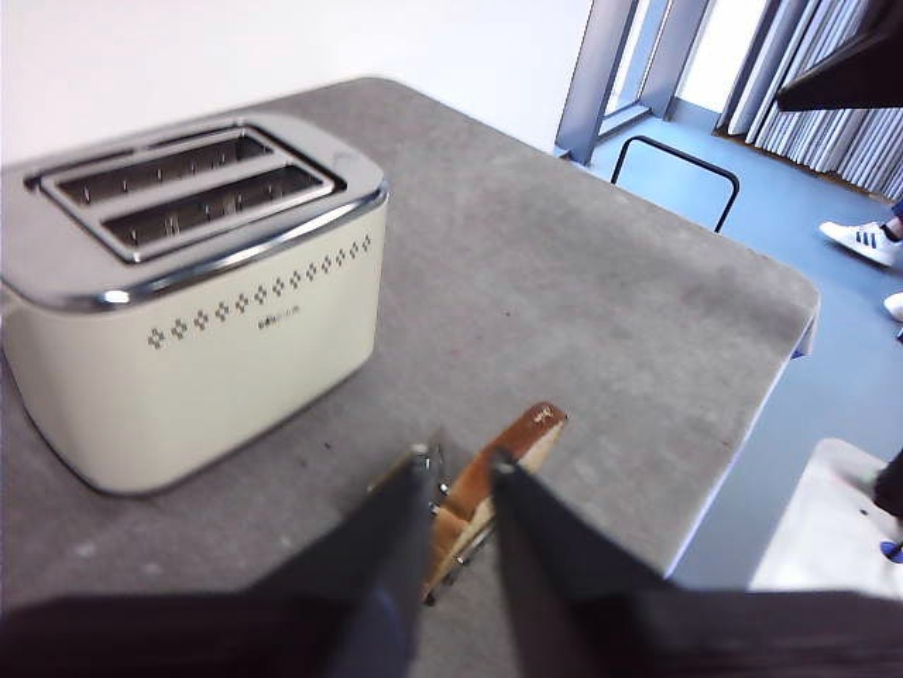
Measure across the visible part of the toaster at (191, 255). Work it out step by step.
Real size ≈ 22.9 cm
Opposite edges: (160, 130), (239, 444)
Apparent size = √((239 - 160)² + (444 - 130)²) = 324 px
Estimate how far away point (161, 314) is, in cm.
34.9
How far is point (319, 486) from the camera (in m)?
0.473
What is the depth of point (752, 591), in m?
0.057
